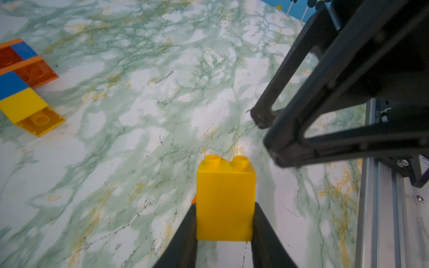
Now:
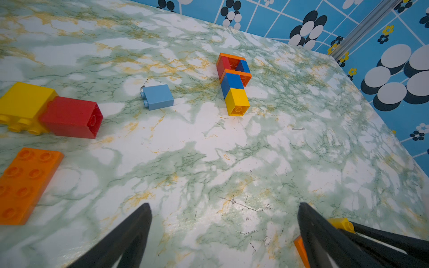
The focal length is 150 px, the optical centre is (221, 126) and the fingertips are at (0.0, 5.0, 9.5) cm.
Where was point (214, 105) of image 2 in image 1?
[4, 141]
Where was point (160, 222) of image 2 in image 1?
out of view
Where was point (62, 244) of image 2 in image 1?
out of view
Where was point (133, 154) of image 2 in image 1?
out of view
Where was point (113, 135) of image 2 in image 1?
out of view
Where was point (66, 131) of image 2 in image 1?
out of view
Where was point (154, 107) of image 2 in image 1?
out of view
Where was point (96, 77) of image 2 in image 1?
out of view
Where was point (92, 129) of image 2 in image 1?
out of view
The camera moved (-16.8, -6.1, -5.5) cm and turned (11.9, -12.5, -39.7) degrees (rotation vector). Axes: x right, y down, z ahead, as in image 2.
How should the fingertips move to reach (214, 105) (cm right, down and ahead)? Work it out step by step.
Match in image 1: (4, 141)
Lens distortion: small
Corrected for the turn = (4, 141) rotated by (-11.9, 12.5, 39.7) degrees = (106, 65)
Parallax in x = 106 - 214 = -108 px
Pixels from centre = 106 - 221 = -115 px
Depth = (focal length * move right - pixels from centre * move ahead) / parallax = (150 * (-16.8) - (-115) * (-5.5)) / (-108) = (-2520 - 632.5) / (-108) = -3152.5 / (-108) = 29.2 cm
Right of the camera ≈ -1.3 cm
Down from the camera ≈ -3.8 cm
From the fingertips = (right, down, depth) - fingertips = (-1.3, -3.8, 29.2) - (0.0, 5.0, 9.5) = (-1.3, -8.8, 19.7) cm
Is that point where the fingertips would close? no
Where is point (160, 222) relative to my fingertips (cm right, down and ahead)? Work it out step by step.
Match in image 1: out of view, so can't triangulate
Estimated depth ≈ 17.4 cm
Right of the camera ≈ -7.1 cm
Down from the camera ≈ 10.5 cm
From the fingertips = (right, down, depth) - fingertips = (-7.1, 10.5, 17.4) - (0.0, 5.0, 9.5) = (-7.1, 5.5, 7.9) cm
Is that point where the fingertips would close? no
